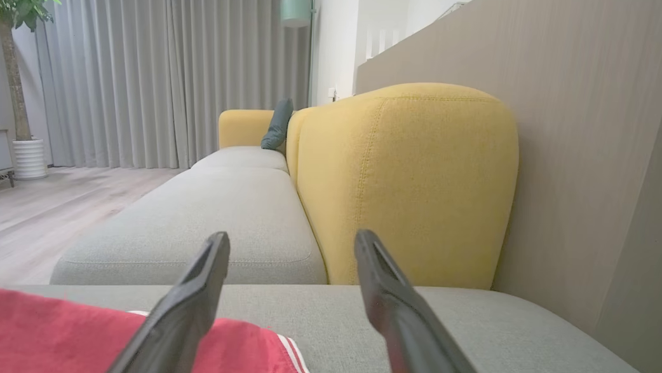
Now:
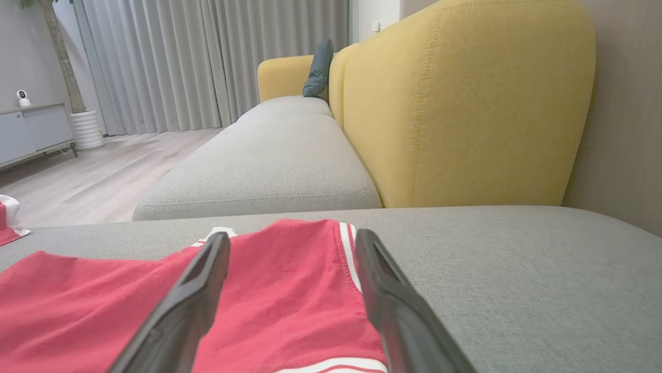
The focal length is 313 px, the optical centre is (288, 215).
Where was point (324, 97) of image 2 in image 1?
[282, 151]
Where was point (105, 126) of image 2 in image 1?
[52, 156]
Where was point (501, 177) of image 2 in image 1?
[436, 257]
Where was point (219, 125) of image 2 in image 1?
[176, 166]
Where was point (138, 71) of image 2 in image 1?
[96, 105]
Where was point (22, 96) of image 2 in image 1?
out of view
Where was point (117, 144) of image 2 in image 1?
[61, 176]
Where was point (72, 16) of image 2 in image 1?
[32, 44]
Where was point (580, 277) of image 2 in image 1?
out of view
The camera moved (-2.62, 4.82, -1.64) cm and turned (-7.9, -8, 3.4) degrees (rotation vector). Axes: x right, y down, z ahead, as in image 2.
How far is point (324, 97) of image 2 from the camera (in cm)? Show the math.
Same point in image 1: (282, 151)
Lens distortion: small
Without the rotation = (282, 151) rotated by (7.9, 8, -3.4) degrees = (321, 103)
Disparity in y = 103 - 97 = 6 px, too small to triangulate
Depth ≈ 239.4 cm
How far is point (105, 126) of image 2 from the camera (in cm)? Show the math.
Same point in image 1: (52, 156)
Lens distortion: small
Without the rotation = (52, 156) rotated by (7.9, 8, -3.4) degrees = (104, 130)
Disparity in y = 130 - 126 = 4 px, too small to triangulate
Depth ≈ 391.5 cm
